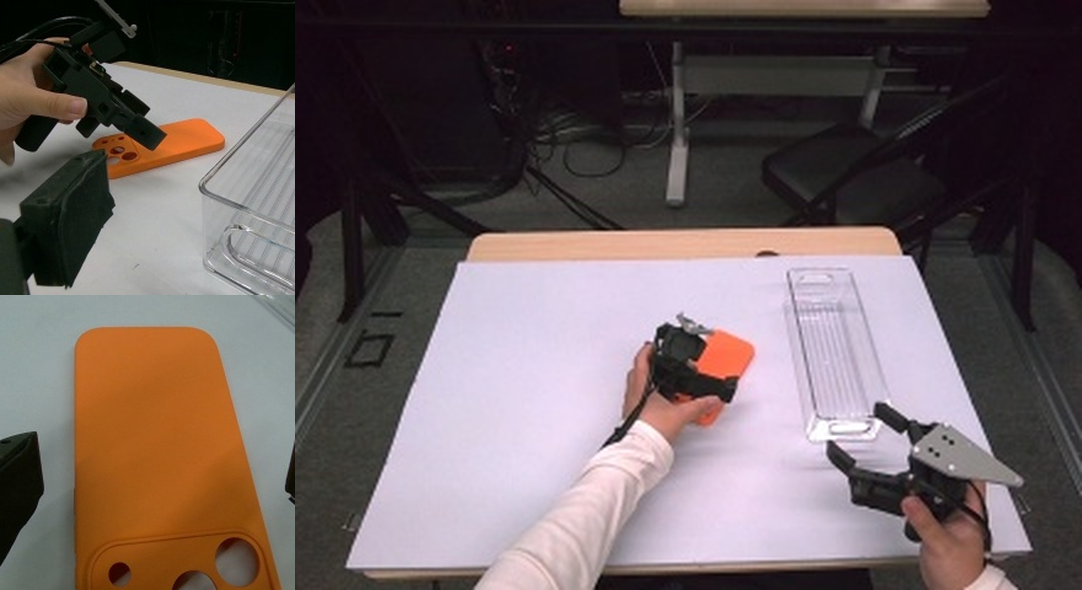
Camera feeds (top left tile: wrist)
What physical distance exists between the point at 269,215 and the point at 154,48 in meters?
1.571

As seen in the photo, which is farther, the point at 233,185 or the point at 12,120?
the point at 12,120

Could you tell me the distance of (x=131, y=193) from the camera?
0.878ft

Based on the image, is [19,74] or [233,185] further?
[19,74]

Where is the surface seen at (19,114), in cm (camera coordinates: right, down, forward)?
(-11.0, -2.8, 25.2)

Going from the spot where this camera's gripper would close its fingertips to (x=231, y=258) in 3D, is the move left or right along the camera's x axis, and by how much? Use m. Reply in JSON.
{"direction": "right", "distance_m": 0.027}

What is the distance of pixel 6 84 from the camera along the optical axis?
0.797 feet

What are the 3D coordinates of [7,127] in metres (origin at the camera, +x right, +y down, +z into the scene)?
(-0.125, -0.018, 0.264)

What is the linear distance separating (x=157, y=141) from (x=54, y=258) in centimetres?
20.2

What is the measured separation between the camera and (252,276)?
0.558 feet

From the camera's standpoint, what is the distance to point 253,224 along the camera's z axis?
0.442 ft

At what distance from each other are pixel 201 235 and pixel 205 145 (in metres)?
0.122

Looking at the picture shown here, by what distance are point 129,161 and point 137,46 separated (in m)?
1.471

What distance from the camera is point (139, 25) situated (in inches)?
61.75

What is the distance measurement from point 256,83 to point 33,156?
6.070 feet

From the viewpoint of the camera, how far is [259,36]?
173.9 cm

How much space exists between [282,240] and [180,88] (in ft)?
1.383

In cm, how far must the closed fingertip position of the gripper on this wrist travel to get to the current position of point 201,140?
21.1

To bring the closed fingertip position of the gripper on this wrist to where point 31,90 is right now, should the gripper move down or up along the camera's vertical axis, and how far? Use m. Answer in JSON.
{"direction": "up", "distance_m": 0.055}

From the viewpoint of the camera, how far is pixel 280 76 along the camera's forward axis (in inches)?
64.49

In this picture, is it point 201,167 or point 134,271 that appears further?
point 201,167

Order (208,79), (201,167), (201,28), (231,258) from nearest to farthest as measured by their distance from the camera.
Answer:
(231,258) < (201,167) < (208,79) < (201,28)

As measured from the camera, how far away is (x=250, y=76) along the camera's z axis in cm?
193.4

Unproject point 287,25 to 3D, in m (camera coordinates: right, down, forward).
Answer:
(0.843, -0.744, 1.501)

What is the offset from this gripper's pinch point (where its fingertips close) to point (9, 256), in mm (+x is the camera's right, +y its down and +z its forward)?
(-52, 14, -55)

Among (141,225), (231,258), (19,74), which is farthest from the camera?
(19,74)

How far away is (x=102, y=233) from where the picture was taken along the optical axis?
0.229 m
